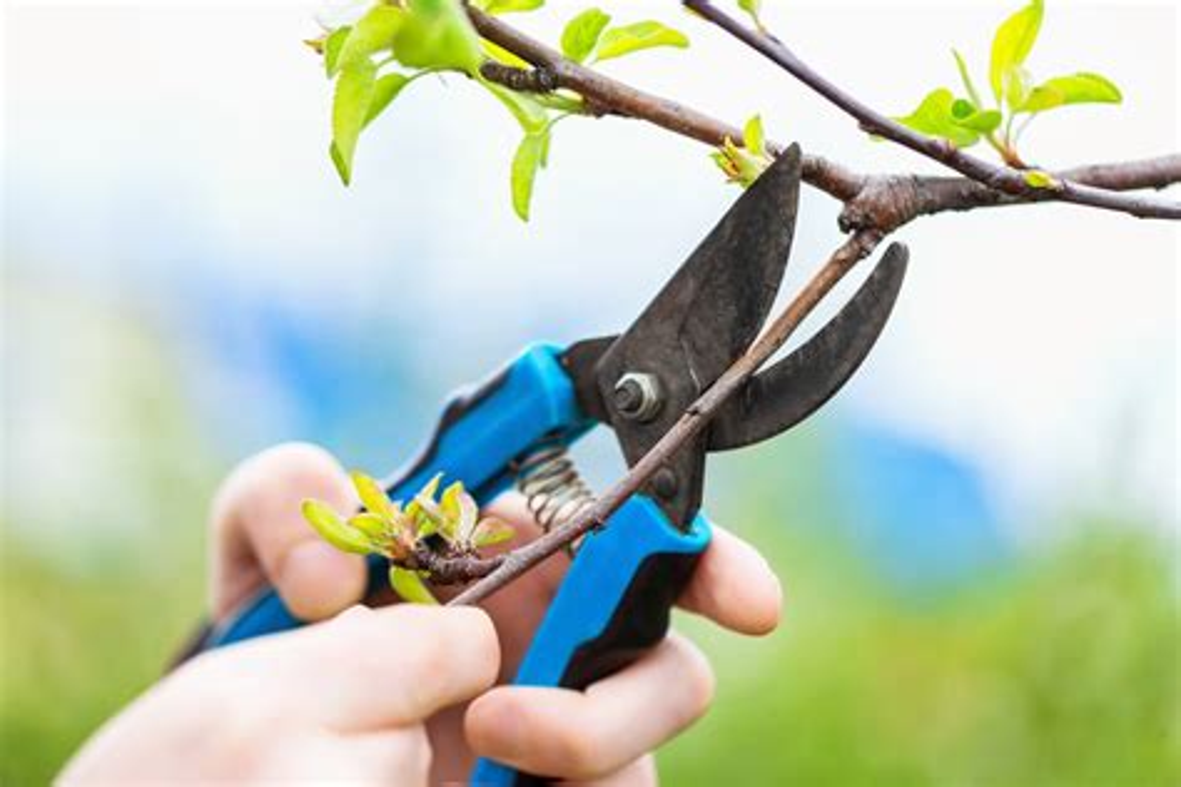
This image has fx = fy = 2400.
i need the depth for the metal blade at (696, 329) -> Maybe 43.4cm.
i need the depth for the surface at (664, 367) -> Maybe 44.7cm.
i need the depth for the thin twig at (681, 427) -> Maybe 38.5cm.
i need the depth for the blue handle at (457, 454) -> Maybe 49.5cm.
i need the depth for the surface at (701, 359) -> Maybe 43.4cm.
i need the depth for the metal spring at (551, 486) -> Maybe 49.3cm.
